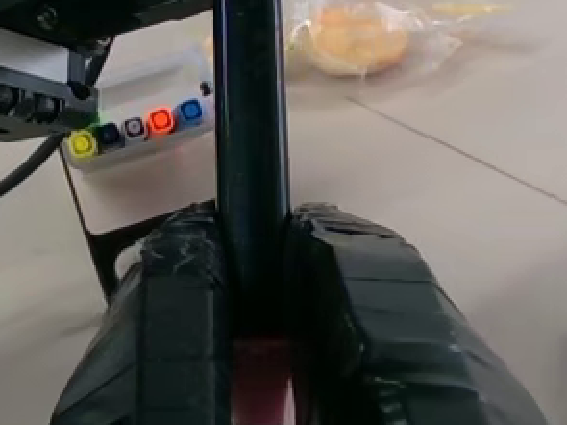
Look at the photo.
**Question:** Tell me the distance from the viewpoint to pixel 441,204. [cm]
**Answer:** 36.3 centimeters.

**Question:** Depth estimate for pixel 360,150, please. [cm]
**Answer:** 41.6 centimeters.

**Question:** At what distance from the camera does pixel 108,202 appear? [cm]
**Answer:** 31.9 centimeters.

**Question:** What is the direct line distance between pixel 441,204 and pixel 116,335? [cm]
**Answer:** 30.8 centimeters.

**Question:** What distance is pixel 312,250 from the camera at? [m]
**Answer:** 0.083 meters.

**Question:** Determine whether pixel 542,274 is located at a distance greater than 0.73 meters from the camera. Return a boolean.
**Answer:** False

